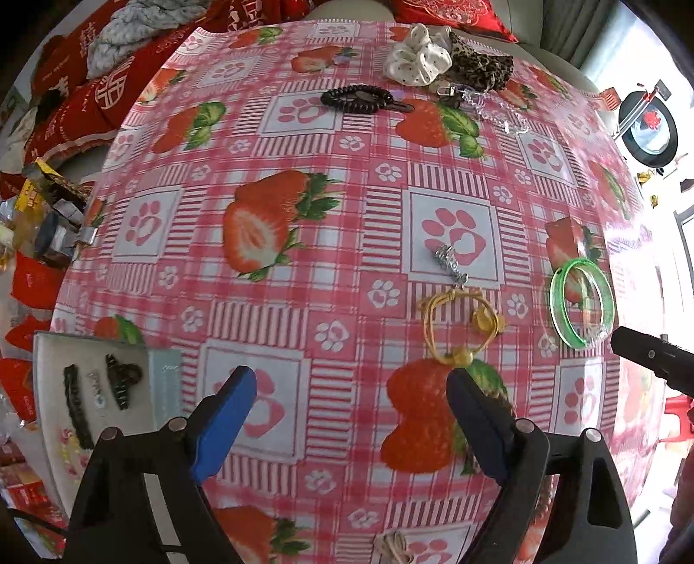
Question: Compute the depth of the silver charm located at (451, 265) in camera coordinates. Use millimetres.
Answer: approximately 166 millimetres

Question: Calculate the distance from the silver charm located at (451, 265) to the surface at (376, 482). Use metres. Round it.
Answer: approximately 0.15 metres

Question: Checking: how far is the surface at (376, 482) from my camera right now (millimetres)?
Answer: approximately 137 millimetres

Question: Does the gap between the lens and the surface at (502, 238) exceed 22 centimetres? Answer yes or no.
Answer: no

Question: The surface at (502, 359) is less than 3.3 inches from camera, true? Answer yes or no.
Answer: no

